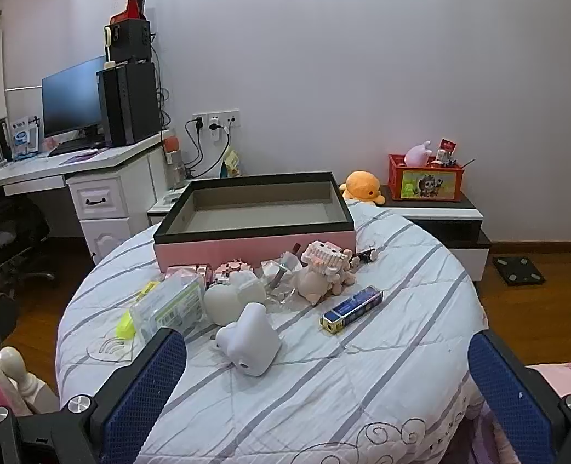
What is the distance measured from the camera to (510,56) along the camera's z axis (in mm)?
1246

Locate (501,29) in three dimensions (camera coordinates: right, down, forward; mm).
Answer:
(1031, -1024, 1193)

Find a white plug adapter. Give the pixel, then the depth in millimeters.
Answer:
(249, 347), 287 millimeters

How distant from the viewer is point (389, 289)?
39.7cm

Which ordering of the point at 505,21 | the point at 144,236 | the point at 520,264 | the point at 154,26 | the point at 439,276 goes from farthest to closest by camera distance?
the point at 520,264 > the point at 154,26 > the point at 505,21 > the point at 144,236 > the point at 439,276

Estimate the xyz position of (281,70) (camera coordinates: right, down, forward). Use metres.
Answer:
(-0.035, -0.762, 1.472)

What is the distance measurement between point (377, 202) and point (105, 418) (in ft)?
4.62

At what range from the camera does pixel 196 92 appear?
5.134 ft

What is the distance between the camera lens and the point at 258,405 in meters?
0.26

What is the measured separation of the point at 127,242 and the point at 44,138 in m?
1.88

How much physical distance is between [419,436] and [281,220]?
425 mm

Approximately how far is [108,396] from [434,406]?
27.3 cm

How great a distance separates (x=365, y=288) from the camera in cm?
38.3

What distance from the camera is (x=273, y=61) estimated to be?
1458 millimetres

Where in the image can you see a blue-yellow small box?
(352, 309)

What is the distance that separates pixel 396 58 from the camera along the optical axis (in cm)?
137.2

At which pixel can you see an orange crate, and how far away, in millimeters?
(427, 185), 1398 millimeters

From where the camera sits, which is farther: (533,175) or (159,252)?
(533,175)

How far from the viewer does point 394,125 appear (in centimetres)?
151.4

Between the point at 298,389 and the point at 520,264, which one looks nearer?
the point at 298,389
